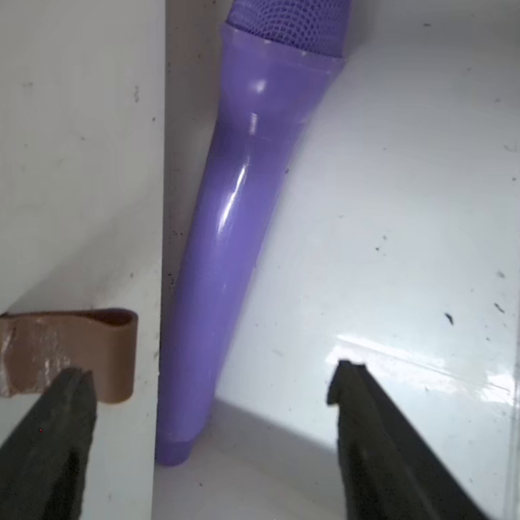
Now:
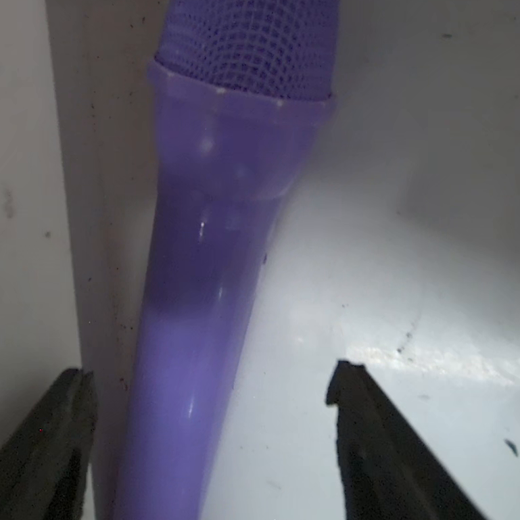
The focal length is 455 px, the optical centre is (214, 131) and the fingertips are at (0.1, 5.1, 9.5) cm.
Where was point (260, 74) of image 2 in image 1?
[293, 34]
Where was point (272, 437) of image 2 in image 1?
[280, 315]
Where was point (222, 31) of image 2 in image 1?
[271, 6]
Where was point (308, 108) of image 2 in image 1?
[323, 60]
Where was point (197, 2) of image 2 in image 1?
out of view
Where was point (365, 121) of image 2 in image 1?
[365, 81]
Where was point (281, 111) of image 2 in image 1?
[304, 59]
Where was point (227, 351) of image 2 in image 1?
[253, 244]
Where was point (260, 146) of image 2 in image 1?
[290, 84]
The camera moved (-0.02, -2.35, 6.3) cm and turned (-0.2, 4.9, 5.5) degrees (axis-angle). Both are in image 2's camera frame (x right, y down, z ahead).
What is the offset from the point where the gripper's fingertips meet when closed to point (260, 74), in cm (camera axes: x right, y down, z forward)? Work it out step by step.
Match in image 1: (293, 34)
Lens distortion: small, but non-square pixels can throw off triangulation
Estimated depth ≈ 10.3 cm
Right of the camera = (x - centre x) × depth / focal length = (260 - 214) × 10.3 / 455 = 1.0 cm
Down from the camera = (y - centre y) × depth / focal length = (74 - 131) × 10.3 / 455 = -1.3 cm
Offset = (right, down, depth) - fingertips = (1.0, -1.3, 10.3) - (0.1, 5.1, 9.5) = (0.9, -6.4, 0.8) cm
Is that point where the fingertips would close? no
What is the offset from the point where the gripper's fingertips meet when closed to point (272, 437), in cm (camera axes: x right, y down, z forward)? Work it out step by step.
Match in image 1: (280, 315)
Lens distortion: small
Without the rotation = (280, 315) rotated by (0.2, -4.9, -5.5) degrees = (258, 306)
Shift in y = 306 - 437 = -131 px
Pixels from centre = 306 - 131 = 175 px
Depth = (focal length × move down - pixels from centre × move ahead) / shift = (455 × (-2.35) - 175 × 6.3) / (-131) = (-1069.25 - 1102.5) / (-131) = -2171.75 / (-131) = 16.6 cm
Right of the camera ≈ 2.1 cm
Down from the camera ≈ 10.5 cm
Offset = (right, down, depth) - fingertips = (2.1, 10.5, 16.6) - (0.1, 5.1, 9.5) = (2.0, 5.4, 7.1) cm
Is that point where the fingertips would close? no
